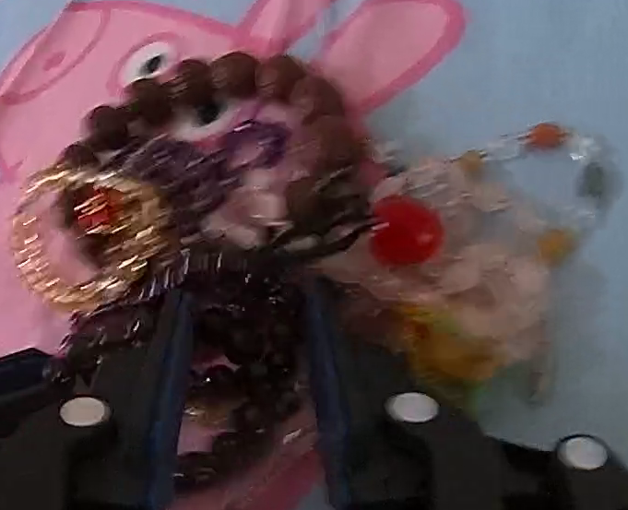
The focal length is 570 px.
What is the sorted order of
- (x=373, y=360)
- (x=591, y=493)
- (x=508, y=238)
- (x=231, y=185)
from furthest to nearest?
(x=231, y=185)
(x=508, y=238)
(x=373, y=360)
(x=591, y=493)

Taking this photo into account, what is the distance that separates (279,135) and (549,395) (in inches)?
3.94

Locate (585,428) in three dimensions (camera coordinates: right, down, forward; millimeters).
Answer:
(54, 36, 101)

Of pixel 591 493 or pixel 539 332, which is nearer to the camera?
pixel 591 493

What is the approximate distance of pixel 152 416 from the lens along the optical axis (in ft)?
0.262

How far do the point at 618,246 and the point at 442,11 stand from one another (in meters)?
0.094

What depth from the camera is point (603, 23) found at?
14.2 cm

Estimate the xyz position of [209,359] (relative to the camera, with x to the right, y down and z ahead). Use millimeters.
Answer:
(-21, 22, 116)

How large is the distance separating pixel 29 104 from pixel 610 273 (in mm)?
227

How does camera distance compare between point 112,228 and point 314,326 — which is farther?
point 112,228

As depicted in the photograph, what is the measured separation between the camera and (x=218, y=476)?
120 millimetres

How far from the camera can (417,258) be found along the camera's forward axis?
11.7 cm

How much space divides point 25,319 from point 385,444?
12.8 cm

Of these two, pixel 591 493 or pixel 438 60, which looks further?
pixel 438 60

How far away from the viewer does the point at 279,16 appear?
0.189 meters

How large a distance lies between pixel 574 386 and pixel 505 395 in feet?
0.048

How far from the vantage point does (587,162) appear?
12.6cm

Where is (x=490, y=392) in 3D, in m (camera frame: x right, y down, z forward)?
(0.036, 0.029, 0.111)

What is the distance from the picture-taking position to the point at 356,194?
0.422 ft

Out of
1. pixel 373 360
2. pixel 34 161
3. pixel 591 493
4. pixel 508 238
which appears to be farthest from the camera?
pixel 34 161

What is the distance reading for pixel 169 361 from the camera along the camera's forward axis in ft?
0.297

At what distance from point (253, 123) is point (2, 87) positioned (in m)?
0.153

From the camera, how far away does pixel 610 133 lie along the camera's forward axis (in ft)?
0.417
